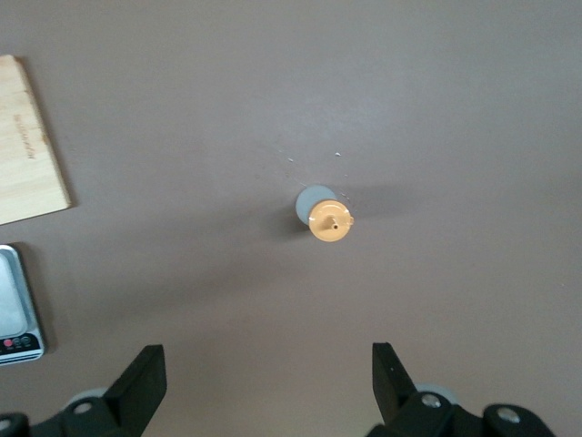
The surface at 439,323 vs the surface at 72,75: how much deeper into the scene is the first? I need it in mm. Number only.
93

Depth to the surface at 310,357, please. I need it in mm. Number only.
644

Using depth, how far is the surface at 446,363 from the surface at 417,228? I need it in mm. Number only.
269

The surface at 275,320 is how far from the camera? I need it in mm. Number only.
629

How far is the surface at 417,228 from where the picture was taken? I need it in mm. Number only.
612

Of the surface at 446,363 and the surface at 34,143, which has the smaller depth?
surface at 34,143

